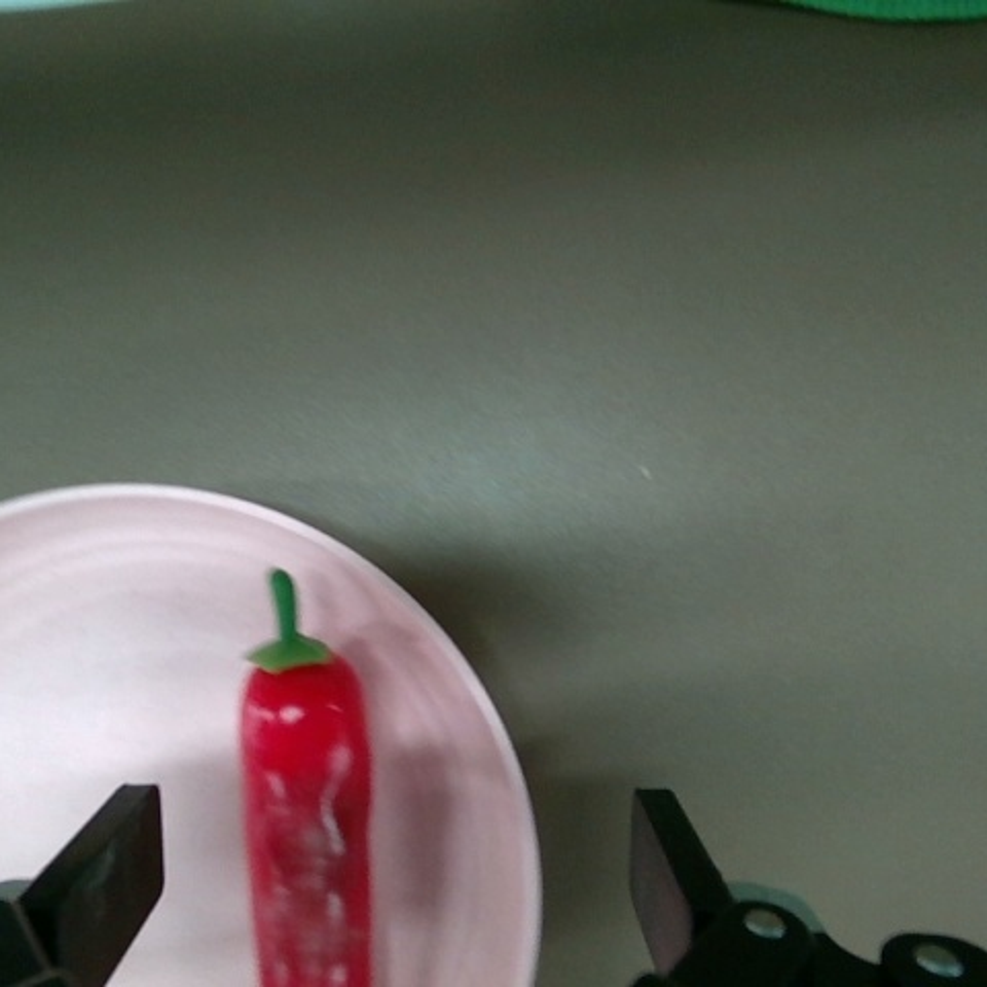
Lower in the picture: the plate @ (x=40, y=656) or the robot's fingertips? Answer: the robot's fingertips
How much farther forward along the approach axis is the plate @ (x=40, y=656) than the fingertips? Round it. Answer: 0.04m
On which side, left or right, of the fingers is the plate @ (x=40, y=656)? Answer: left
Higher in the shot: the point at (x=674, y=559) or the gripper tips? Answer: the point at (x=674, y=559)
